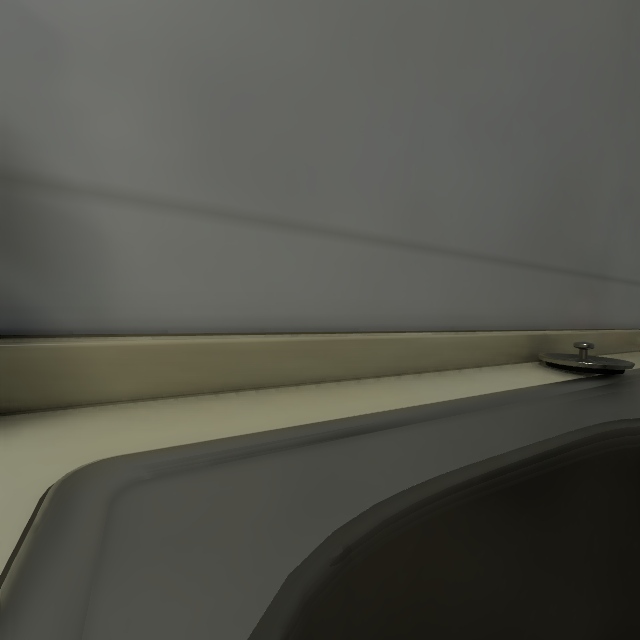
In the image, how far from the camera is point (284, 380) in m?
0.221

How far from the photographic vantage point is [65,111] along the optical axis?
160 millimetres

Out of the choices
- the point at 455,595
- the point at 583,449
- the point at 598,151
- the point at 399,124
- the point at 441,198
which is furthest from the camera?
the point at 598,151

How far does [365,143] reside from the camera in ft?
0.808

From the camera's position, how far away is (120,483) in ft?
0.344

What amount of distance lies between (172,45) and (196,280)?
135 millimetres

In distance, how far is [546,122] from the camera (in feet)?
1.163

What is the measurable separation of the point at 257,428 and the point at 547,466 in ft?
0.490

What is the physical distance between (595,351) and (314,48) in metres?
0.528

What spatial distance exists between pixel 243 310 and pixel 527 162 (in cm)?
35.9

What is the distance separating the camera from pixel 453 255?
310 millimetres

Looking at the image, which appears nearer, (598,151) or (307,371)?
(307,371)

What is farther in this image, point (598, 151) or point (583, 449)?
point (598, 151)

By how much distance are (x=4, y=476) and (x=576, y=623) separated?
29.6 cm

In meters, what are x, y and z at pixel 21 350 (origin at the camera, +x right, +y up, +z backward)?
(-0.147, -0.015, -0.152)

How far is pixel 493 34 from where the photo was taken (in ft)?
0.976

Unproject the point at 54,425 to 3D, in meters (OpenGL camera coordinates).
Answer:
(-0.125, -0.050, -0.145)

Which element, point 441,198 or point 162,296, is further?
point 441,198

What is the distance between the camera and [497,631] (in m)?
0.142

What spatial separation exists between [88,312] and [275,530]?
160 millimetres

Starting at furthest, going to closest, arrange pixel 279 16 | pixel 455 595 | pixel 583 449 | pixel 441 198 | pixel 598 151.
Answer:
pixel 598 151 > pixel 441 198 > pixel 279 16 > pixel 583 449 > pixel 455 595

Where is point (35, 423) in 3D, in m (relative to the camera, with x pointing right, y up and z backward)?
(-0.135, -0.049, -0.146)

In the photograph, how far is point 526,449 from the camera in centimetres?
15.2
